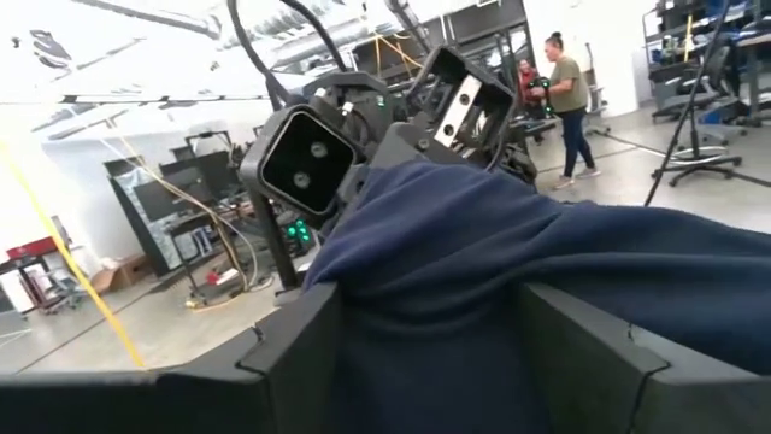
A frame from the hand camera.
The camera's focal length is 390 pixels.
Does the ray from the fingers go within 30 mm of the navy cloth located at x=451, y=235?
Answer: Yep.
